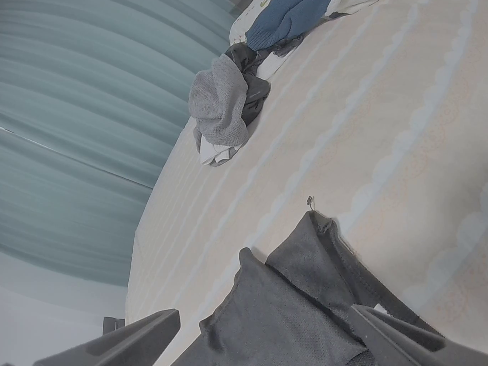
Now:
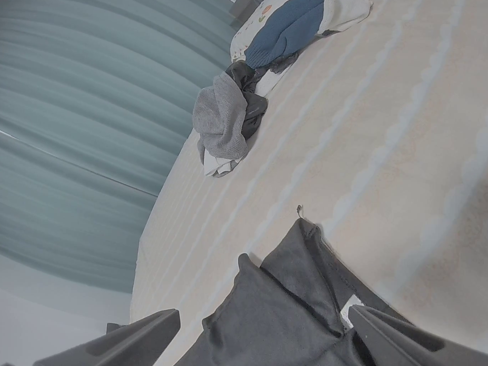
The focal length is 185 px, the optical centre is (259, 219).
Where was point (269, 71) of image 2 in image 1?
[272, 54]
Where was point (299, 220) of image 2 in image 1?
[311, 212]
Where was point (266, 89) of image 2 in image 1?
[268, 72]
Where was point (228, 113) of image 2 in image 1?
[227, 95]
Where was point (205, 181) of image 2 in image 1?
[202, 170]
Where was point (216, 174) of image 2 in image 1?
[213, 162]
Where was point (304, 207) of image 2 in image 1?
[315, 199]
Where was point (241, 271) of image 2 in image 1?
[243, 267]
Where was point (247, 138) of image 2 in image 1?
[248, 124]
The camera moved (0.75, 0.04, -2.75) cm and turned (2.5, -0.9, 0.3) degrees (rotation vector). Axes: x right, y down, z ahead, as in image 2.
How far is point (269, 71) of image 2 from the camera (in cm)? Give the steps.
Same point in image 1: (272, 54)
Lens distortion: too large to triangulate
Estimated depth: about 36.1 cm
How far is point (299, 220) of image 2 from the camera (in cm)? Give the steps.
Same point in image 1: (311, 212)
Lens distortion: small
With the camera's turn undone = (311, 212) rotated by (-2.5, 0.9, -0.3) degrees = (314, 220)
Disparity in x = 314 - 299 = 15 px
Pixels from centre = 314 - 259 = 55 px
Depth = (focal length * move right - pixels from centre * move ahead) / disparity = (185 * 0.75 - 55 * (-2.75)) / 15 = (138.75 - (-151.25)) / 15 = 290 / 15 = 19.3 cm
